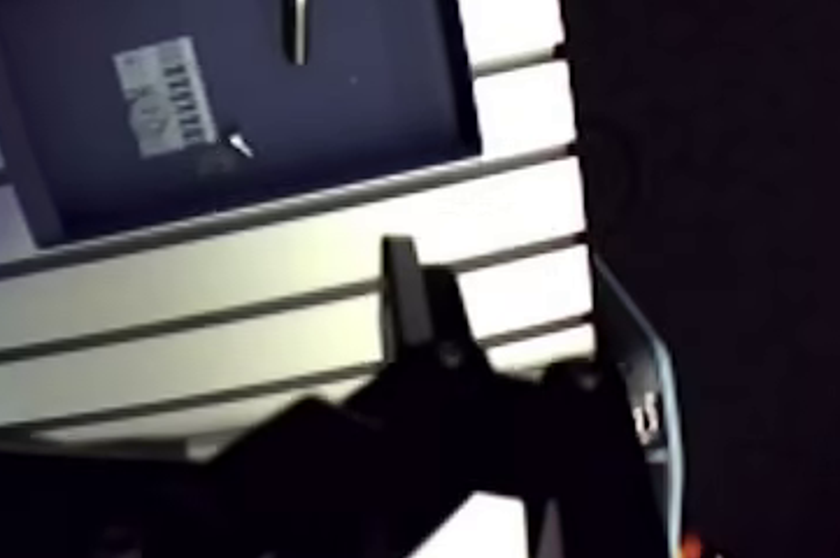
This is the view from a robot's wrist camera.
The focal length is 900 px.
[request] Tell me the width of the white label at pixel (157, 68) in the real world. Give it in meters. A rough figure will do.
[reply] 0.04 m
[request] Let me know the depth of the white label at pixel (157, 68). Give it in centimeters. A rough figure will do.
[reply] 39 cm
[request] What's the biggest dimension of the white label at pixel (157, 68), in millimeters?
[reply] 50 mm
